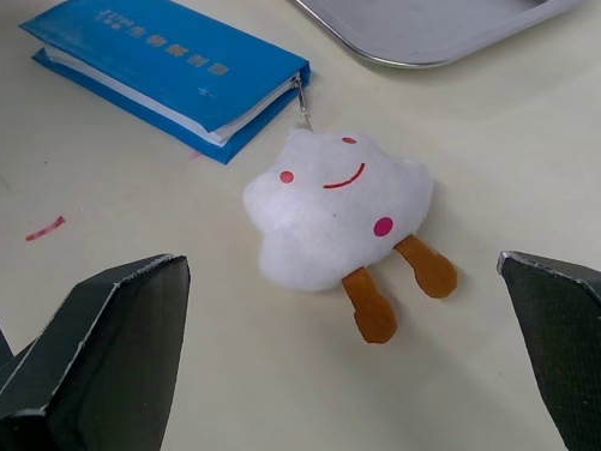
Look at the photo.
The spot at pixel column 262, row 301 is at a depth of 8.2 inches.
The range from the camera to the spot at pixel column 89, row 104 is 11.3 inches.
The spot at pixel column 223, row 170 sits 10.2 inches from the camera.
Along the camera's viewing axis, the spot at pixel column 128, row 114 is 11.2 inches out.
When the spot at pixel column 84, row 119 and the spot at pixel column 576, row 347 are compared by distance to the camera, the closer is the spot at pixel column 576, row 347.
